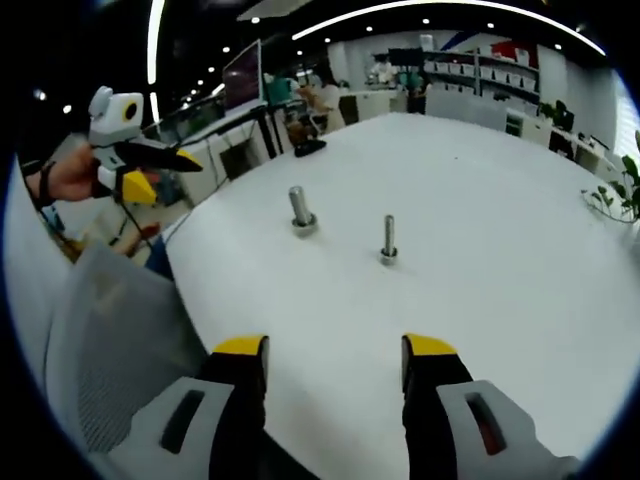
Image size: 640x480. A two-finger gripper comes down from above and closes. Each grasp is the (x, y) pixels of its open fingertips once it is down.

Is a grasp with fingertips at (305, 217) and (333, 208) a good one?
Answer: No

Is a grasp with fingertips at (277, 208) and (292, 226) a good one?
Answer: No

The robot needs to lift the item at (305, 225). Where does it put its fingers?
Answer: [[287, 212], [313, 204]]

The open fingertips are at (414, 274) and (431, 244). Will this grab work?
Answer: No

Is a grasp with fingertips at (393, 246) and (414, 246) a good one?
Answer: No

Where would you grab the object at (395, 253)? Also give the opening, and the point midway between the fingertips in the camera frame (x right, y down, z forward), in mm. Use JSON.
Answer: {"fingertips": [[375, 239], [402, 242]], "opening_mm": 29, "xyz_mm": [66, -4, 218]}

